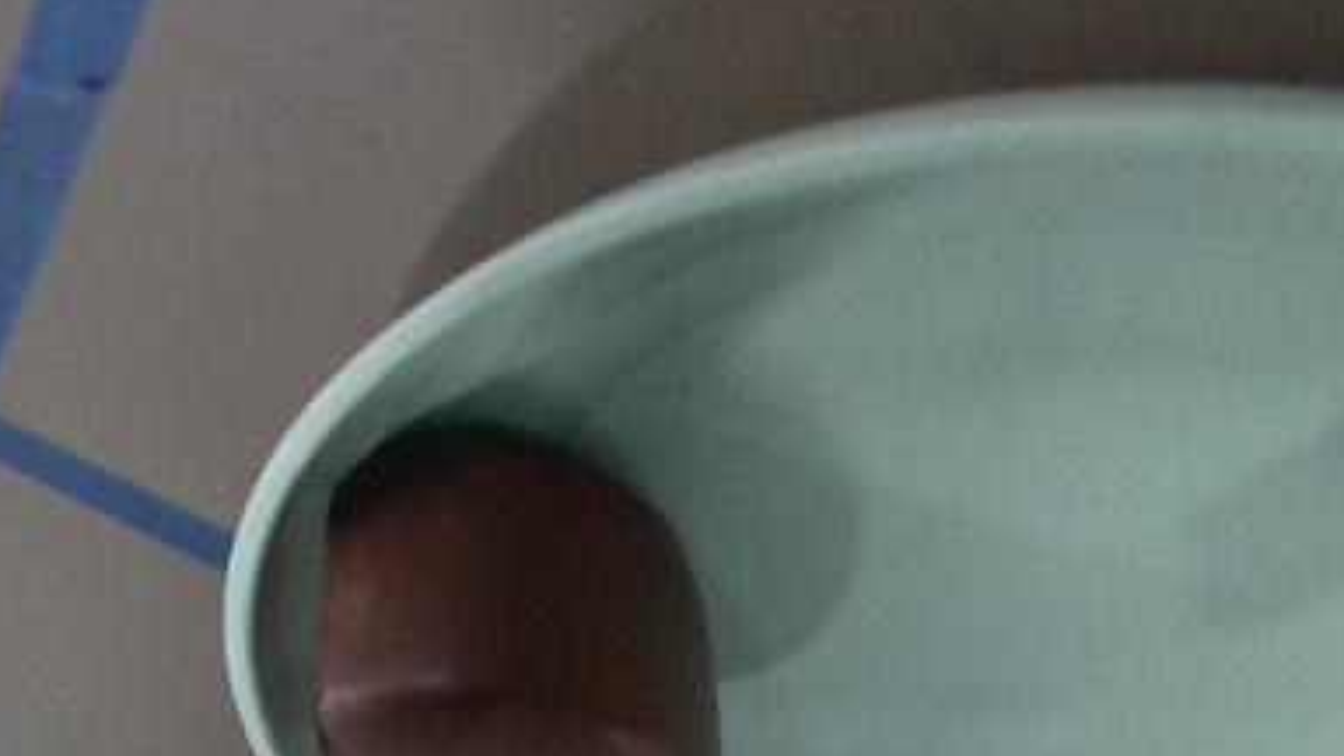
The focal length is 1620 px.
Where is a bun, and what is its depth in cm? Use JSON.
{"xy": [519, 684], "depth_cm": 15.4}
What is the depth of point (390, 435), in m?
0.173
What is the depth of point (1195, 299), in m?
0.148
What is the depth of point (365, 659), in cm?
15.7
